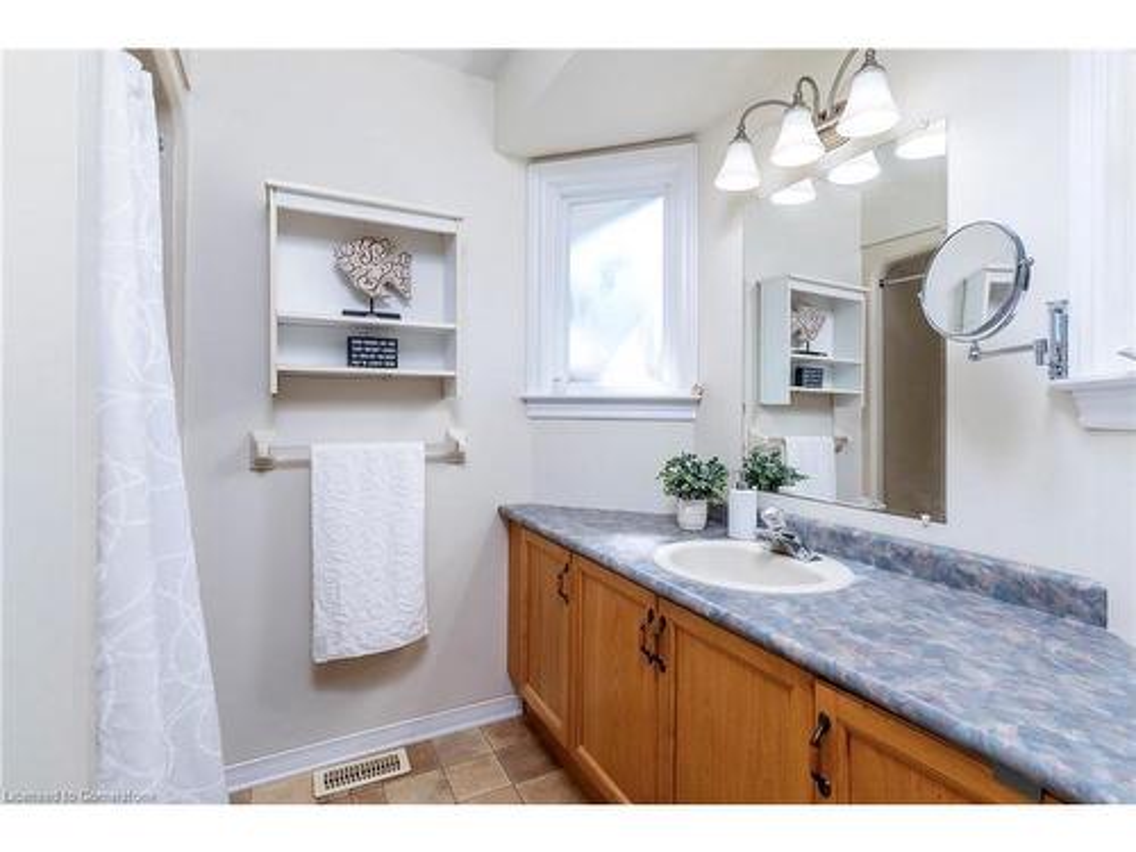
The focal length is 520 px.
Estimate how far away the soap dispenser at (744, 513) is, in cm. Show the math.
Edge pixels: (743, 488), (743, 540)
Actual size ≈ 15.6 cm
Size in the image = 540 - 488 = 52 px
Depth = focal length × actual size / size in the image = 520 × 15.6 / 52 = 156.0 cm
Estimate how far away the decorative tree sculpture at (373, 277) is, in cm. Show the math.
Edge pixels: (373, 235), (373, 318)
Actual size ≈ 27.7 cm
Size in the image = 318 - 235 = 83 px
Depth = focal length × actual size / size in the image = 520 × 27.7 / 83 = 173.5 cm
